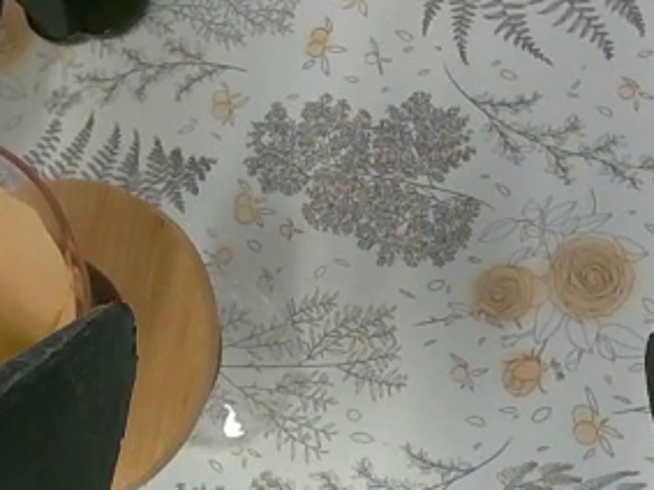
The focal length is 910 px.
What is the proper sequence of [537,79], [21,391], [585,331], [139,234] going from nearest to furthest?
[21,391]
[139,234]
[585,331]
[537,79]

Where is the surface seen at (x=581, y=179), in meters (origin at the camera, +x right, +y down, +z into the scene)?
(0.123, -0.032, 0.429)

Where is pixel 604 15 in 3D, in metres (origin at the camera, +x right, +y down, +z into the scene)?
(0.139, -0.115, 0.440)

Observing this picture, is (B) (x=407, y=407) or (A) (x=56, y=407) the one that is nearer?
(A) (x=56, y=407)

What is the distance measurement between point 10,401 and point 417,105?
373 millimetres

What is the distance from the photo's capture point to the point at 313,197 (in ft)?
1.539

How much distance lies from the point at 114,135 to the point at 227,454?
0.186 metres

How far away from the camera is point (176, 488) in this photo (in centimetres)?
46.2

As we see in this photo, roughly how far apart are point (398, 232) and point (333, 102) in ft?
0.258

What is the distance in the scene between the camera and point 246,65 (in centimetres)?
49.5

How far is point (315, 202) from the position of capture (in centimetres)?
46.8

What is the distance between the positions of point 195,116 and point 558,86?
195 mm

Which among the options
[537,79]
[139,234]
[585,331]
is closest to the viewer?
[139,234]

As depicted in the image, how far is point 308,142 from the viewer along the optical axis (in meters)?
0.476

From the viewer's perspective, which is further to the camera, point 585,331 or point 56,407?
point 585,331

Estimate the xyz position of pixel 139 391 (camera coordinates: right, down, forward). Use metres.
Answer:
(-0.064, 0.050, 0.319)

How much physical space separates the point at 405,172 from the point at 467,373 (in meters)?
0.105

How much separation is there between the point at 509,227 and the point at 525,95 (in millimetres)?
68

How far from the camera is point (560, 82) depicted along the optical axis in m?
0.441

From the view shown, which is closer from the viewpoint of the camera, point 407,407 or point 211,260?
point 407,407

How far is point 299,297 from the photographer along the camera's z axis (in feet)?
1.514

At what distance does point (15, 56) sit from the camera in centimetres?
54.1

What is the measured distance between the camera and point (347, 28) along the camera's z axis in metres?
0.481
